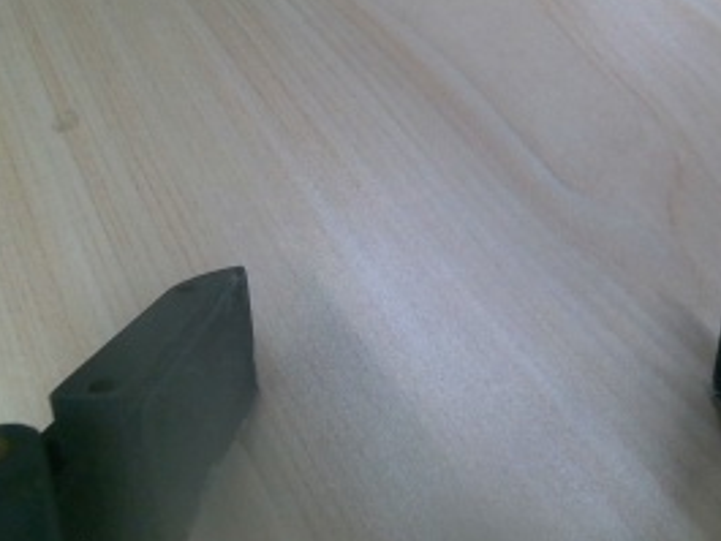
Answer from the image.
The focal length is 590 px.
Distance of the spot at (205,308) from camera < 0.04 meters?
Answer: nope
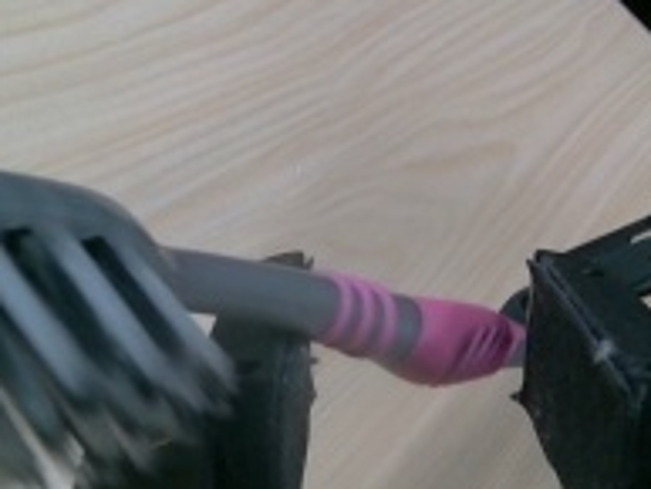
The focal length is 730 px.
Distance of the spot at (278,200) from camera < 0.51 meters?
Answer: yep
